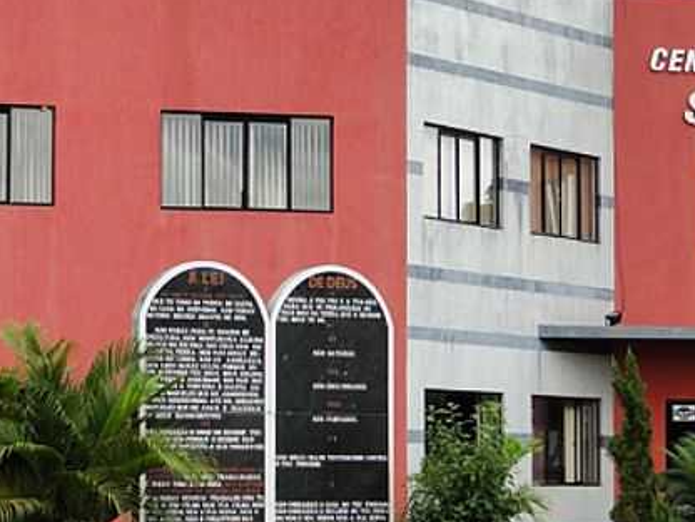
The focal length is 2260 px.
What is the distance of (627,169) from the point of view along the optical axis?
35569 mm

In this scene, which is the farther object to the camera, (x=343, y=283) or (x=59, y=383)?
(x=343, y=283)

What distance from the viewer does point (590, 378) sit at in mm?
35010

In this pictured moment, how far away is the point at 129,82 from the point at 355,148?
3.34 meters

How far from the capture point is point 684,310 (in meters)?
35.7

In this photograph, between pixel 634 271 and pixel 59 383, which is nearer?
pixel 59 383

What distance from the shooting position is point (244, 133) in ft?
104

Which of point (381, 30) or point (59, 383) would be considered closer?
point (59, 383)

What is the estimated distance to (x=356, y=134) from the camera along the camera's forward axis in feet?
105

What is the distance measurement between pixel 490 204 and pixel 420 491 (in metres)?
6.11

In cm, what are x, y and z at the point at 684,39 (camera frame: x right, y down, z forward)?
(533, -350, 3584)

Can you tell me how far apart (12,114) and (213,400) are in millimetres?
4710

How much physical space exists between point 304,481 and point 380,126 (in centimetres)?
518

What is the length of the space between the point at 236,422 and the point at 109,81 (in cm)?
495

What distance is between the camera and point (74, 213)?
30562mm

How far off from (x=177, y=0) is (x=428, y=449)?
23.5 feet

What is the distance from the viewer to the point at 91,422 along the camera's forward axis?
80.9 feet

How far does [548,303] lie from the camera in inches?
1355

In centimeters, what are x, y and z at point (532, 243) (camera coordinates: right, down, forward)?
(279, -27, 3424)

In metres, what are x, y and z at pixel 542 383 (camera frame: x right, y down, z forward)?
(2.95, 1.86, 34.26)

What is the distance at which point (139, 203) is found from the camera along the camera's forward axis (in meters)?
30.8
